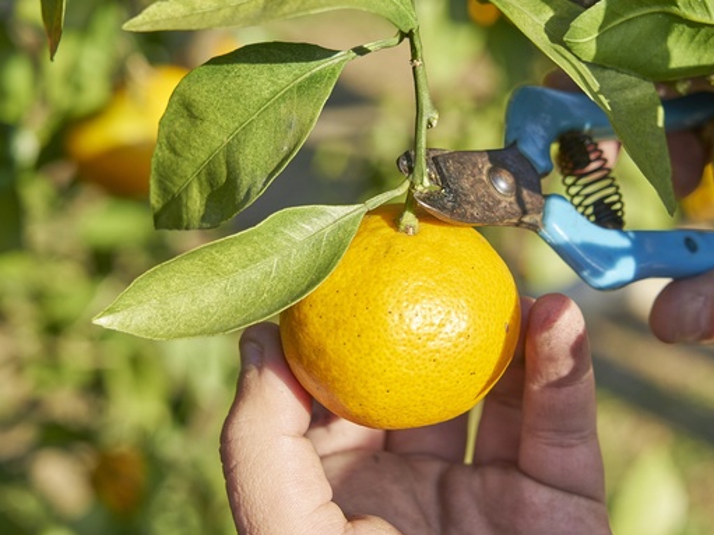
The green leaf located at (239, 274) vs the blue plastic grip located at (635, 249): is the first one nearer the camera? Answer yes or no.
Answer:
yes
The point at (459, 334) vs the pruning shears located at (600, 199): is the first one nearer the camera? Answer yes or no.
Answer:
yes
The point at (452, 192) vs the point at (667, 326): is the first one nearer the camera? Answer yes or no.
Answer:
yes
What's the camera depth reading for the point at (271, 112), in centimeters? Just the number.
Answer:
37.5
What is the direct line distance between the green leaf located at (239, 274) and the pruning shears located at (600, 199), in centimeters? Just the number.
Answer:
15.4
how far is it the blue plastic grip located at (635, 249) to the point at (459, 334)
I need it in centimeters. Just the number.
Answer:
9.3
